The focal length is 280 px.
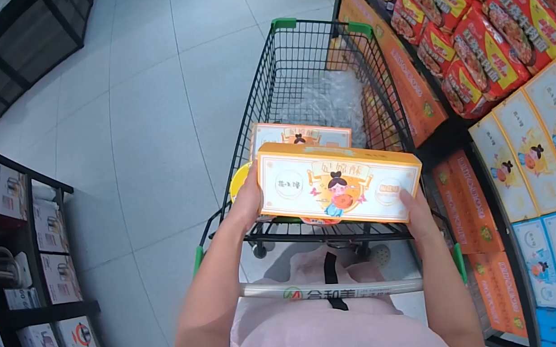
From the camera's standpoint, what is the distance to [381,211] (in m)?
0.46

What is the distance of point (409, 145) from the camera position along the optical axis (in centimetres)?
94.8

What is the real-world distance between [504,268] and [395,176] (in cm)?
57.6

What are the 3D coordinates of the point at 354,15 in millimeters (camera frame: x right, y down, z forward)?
(297, -663, 993)

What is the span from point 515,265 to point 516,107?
1.461 ft

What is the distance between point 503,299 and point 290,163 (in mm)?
853

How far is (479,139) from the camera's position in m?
0.56

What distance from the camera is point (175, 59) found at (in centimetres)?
188.0

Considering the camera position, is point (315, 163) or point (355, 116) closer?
point (315, 163)

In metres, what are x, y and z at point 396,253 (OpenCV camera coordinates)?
(0.619, 0.428, 1.328)

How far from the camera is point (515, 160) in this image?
1.497ft

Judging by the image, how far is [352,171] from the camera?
44.1 cm

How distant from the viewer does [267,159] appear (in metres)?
0.45

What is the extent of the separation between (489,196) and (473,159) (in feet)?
0.37

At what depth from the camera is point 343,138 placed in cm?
75.1

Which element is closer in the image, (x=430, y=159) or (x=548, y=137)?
(x=548, y=137)

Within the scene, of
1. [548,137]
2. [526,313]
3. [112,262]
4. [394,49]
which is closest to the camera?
[548,137]

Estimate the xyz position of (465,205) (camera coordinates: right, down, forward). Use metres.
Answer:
(0.598, 0.102, 0.745)

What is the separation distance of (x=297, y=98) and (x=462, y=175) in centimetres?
68.8

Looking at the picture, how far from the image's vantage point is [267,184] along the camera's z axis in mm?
468

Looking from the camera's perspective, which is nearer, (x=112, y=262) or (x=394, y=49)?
(x=394, y=49)

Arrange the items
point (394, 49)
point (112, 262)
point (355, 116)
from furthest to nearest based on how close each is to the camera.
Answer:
point (112, 262)
point (355, 116)
point (394, 49)

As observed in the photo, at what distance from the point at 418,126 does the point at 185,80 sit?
1552 mm
